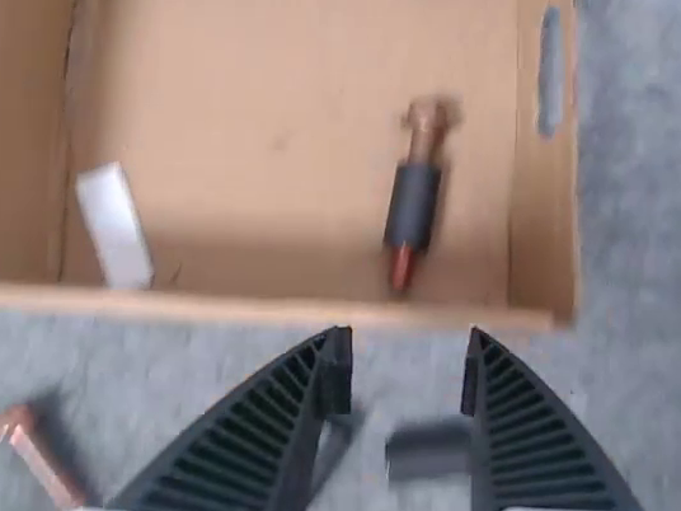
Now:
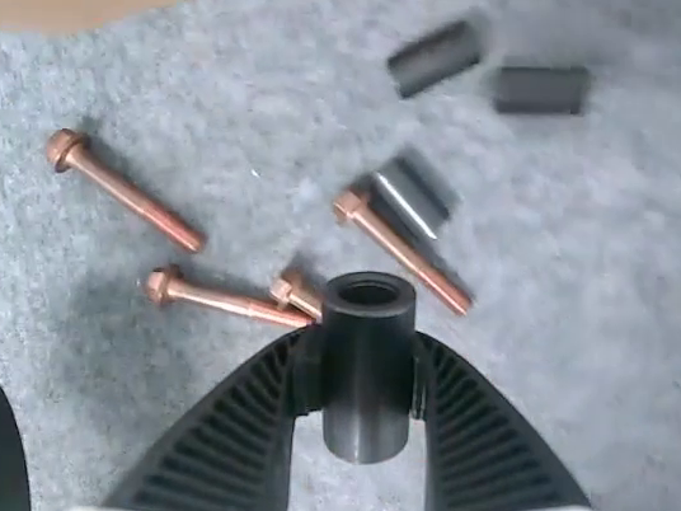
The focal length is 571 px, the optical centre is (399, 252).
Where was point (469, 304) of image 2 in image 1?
out of view
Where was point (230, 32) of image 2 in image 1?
[239, 354]
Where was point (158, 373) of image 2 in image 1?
out of view
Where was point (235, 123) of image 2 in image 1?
hidden
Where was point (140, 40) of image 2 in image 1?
[144, 334]
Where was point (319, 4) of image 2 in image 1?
hidden
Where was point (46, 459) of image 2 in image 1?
out of view
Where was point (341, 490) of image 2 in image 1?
out of view
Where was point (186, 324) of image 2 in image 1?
out of view
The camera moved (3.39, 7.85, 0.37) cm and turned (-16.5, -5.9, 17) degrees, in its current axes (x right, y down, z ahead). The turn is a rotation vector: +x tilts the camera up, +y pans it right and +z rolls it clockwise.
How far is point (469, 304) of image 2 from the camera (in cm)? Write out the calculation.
Match in image 1: out of view, so can't triangulate
Estimated depth ≈ 24.9 cm
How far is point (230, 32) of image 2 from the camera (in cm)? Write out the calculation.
Match in image 1: (239, 354)
Lens distortion: small
Corrected for the turn = (239, 354) rotated by (16.5, 5.9, -17) degrees = (314, 222)
Disparity in y = 222 - 32 = 190 px
Pixels from centre = 222 - 252 = -30 px
Depth = (focal length × move down - pixels from centre × move ahead) / disparity = (571 × 7.85 - (-30) × 0.37) / 190 = (4482.35 - (-11.1)) / 190 = 4493.45 / 190 = 23.6 cm
